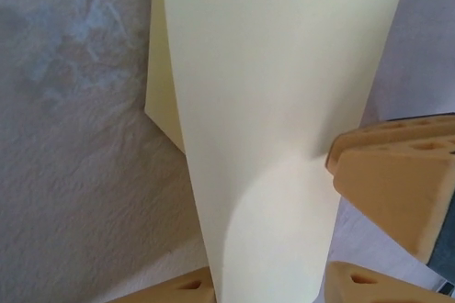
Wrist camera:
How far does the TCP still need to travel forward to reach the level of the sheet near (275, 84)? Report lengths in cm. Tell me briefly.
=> Around 3.4 centimeters to go.
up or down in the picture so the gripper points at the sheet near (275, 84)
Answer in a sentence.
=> Move up in the image.
